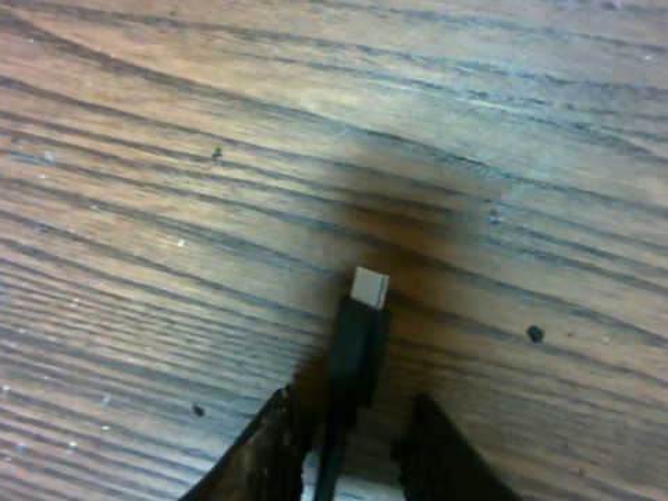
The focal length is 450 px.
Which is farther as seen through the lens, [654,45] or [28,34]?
[28,34]

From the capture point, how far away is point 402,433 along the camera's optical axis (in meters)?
0.098

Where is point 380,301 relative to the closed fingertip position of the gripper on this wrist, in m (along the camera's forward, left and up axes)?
(0.001, -0.004, 0.024)

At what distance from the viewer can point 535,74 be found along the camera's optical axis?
0.294ft

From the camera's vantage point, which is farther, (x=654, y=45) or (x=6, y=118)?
(x=6, y=118)

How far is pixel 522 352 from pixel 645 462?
0.113ft

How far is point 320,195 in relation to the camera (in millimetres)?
98

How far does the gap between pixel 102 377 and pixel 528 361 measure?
9.6 centimetres

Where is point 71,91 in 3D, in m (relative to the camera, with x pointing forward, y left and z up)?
(0.106, 0.059, 0.036)

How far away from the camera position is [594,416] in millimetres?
91

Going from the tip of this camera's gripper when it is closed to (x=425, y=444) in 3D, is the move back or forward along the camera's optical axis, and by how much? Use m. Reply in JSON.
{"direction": "back", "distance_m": 0.020}

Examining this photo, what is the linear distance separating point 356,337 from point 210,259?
0.121ft

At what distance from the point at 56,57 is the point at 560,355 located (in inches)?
5.09

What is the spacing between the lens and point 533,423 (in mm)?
93

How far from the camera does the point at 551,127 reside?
0.090 m

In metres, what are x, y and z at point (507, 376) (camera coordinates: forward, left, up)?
(0.094, -0.037, -0.027)

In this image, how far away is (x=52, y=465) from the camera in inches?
4.40

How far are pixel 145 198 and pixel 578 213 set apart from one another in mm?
94

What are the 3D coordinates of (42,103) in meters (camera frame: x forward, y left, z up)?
(0.107, 0.066, 0.034)

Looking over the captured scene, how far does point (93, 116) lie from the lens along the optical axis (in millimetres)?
105

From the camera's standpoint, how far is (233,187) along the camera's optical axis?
10.1cm

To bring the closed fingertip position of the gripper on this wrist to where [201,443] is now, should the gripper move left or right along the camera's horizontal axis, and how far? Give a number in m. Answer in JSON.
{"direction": "left", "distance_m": 0.037}

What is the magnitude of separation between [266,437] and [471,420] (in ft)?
0.156

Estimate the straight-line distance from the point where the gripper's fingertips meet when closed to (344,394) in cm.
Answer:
0.6
